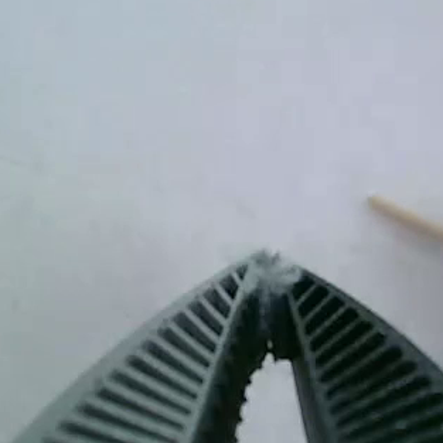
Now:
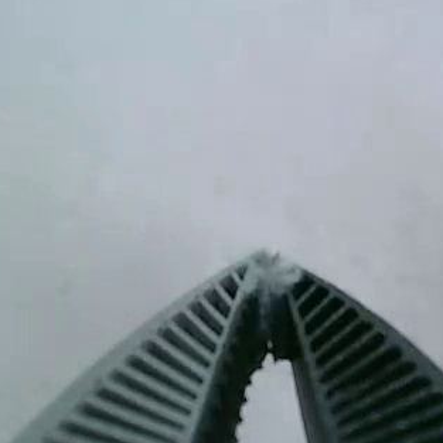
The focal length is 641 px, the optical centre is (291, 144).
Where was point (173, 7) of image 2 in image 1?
[98, 10]
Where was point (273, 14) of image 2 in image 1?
[200, 4]
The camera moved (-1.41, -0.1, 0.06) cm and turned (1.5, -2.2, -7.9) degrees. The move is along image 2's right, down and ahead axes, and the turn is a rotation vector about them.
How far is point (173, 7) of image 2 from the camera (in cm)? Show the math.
Same point in image 1: (98, 10)
Lens distortion: small
Without the rotation = (98, 10) rotated by (-1.5, 2.2, 7.9) degrees = (144, 6)
Parallax in x = 144 − 173 = -29 px
Pixels from centre = 144 − 291 = -147 px
Depth = (focal length × move right − pixels from centre × move ahead) / parallax = (641 × (-1.41) − (-147) × 0.06) / (-29) = (-903.81 − (-8.82)) / (-29) = -894.99 / (-29) = 30.9 cm
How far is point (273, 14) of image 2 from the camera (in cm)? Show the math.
Same point in image 1: (200, 4)
Lens distortion: small
Without the rotation = (200, 4) rotated by (-1.5, 2.2, 7.9) degrees = (244, 13)
Parallax in x = 244 − 273 = -29 px
Pixels from centre = 244 − 291 = -47 px
Depth = (focal length × move right − pixels from centre × move ahead) / parallax = (641 × (-1.41) − (-47) × 0.06) / (-29) = (-903.81 − (-2.82)) / (-29) = -900.99 / (-29) = 31.1 cm
